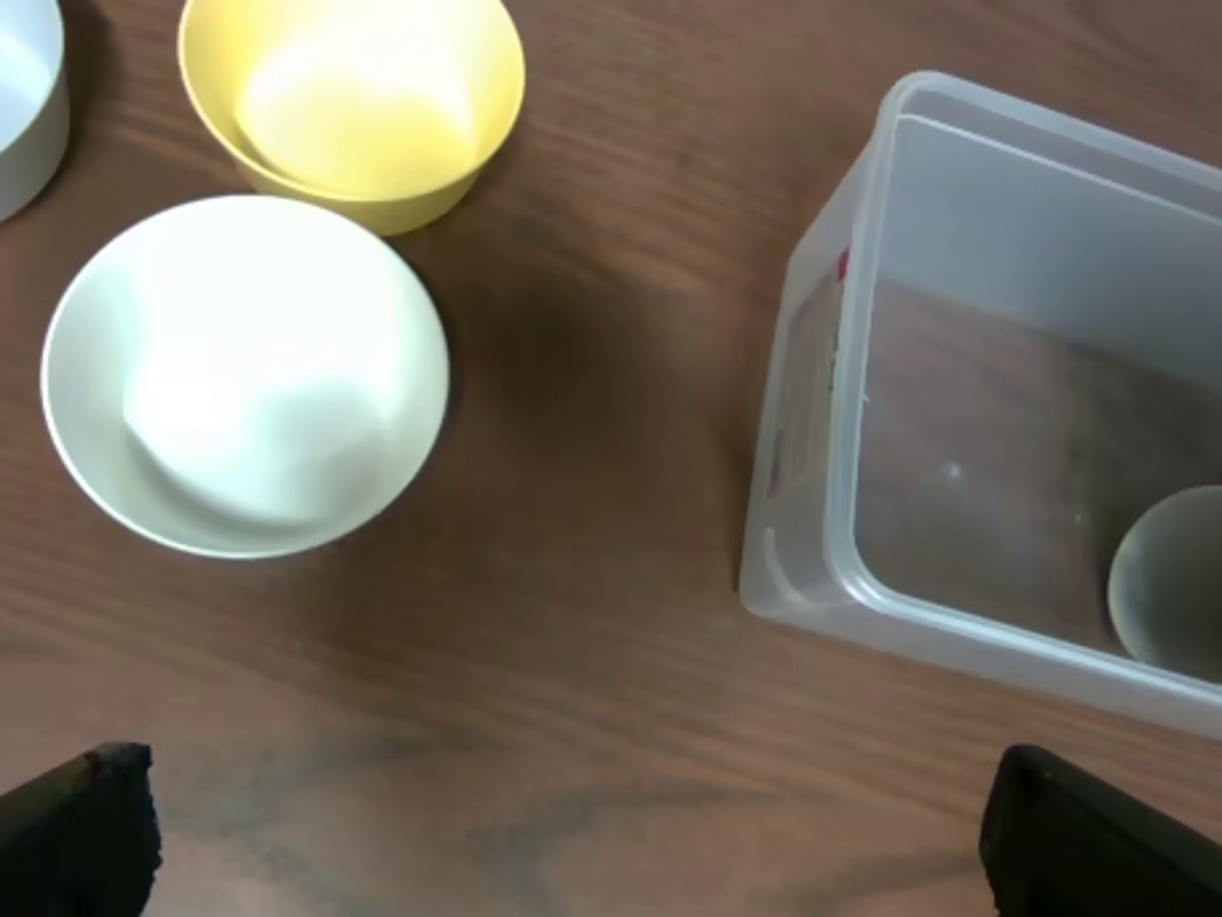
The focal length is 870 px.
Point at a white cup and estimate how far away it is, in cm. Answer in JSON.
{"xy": [245, 365], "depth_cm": 30.9}
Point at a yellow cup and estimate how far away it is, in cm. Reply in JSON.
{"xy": [352, 92], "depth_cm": 35.1}
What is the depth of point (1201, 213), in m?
0.308
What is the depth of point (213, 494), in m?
0.298
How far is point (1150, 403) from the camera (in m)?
0.394
